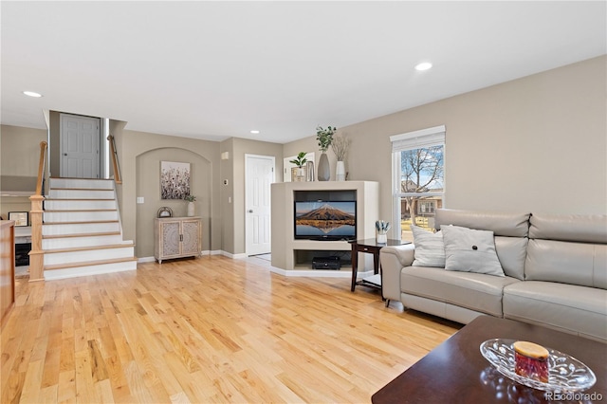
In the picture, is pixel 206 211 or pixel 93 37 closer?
pixel 93 37

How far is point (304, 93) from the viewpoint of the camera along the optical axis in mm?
3561

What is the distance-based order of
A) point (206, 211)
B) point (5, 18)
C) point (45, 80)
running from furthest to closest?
point (206, 211) → point (45, 80) → point (5, 18)

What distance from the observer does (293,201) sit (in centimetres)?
471

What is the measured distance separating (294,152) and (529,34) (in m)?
4.35

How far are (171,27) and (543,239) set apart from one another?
11.4 ft

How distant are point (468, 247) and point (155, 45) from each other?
10.5 ft

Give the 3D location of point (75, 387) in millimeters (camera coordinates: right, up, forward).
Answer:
(-1354, -1100, 1816)

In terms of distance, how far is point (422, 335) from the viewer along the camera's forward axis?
2.53 meters

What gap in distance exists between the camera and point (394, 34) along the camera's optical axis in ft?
7.57

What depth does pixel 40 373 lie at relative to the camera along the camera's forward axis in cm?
197

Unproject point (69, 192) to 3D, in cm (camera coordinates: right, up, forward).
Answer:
(-452, 19, 591)

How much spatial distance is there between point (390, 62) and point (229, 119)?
272 centimetres

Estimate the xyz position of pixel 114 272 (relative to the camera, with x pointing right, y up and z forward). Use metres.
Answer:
(-2.93, -1.10, 4.75)

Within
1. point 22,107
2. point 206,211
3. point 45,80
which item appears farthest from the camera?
point 206,211

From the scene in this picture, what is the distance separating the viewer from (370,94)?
3602 mm

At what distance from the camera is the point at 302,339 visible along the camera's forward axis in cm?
245

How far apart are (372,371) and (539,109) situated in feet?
9.68

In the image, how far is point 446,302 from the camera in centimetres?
269

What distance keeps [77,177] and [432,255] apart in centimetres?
702

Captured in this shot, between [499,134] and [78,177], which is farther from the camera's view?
[78,177]

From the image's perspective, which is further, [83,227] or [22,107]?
[83,227]

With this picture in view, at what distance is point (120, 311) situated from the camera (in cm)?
308
